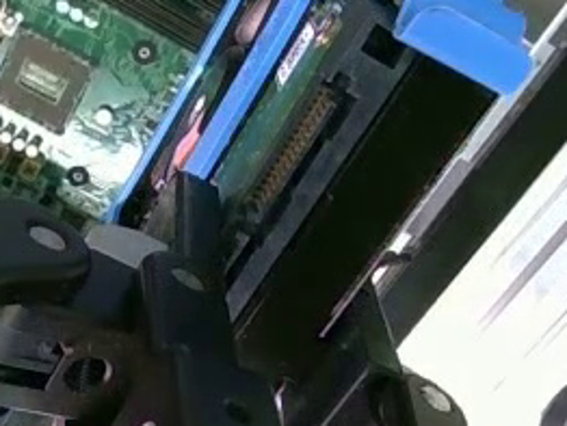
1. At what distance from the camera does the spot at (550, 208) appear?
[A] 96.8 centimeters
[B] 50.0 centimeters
B
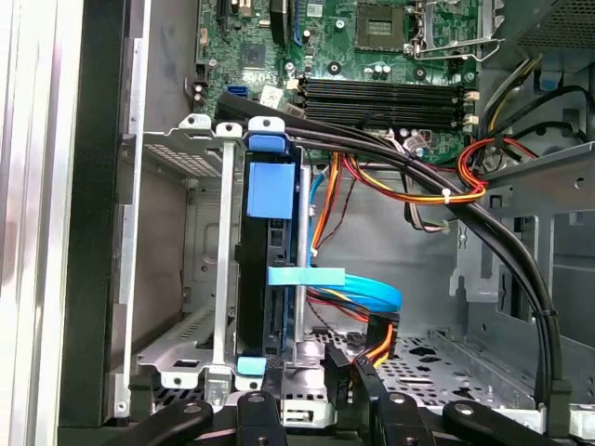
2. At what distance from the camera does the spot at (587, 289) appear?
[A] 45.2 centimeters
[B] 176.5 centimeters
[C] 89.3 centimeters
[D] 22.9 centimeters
D
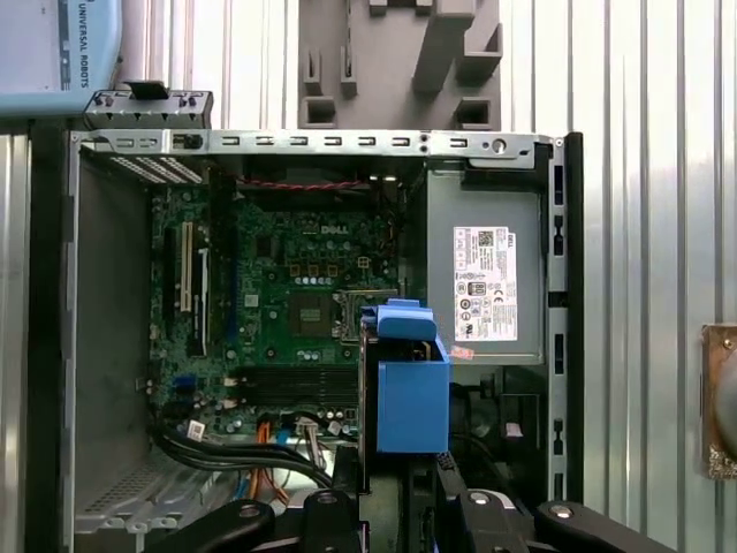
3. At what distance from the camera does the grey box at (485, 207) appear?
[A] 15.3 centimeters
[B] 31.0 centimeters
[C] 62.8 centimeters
B
